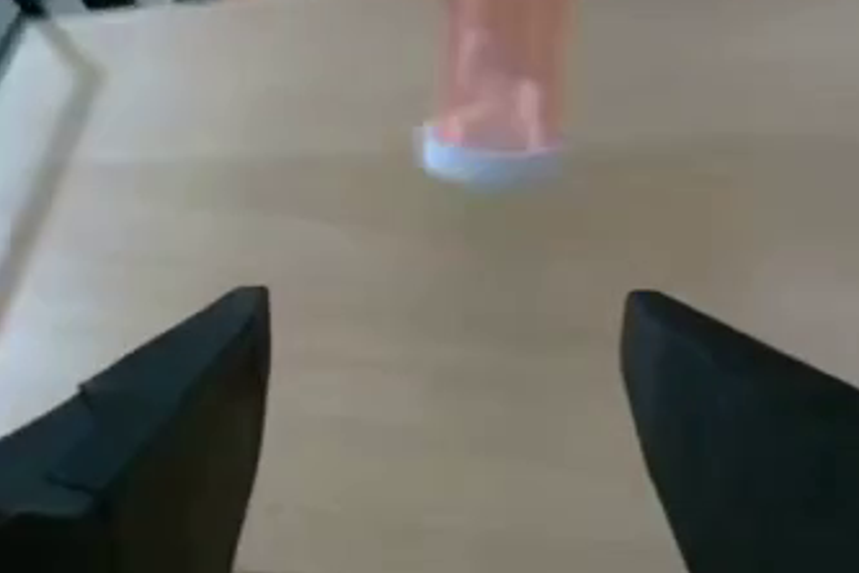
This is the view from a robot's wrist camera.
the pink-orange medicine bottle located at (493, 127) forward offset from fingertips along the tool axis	0.045 meters
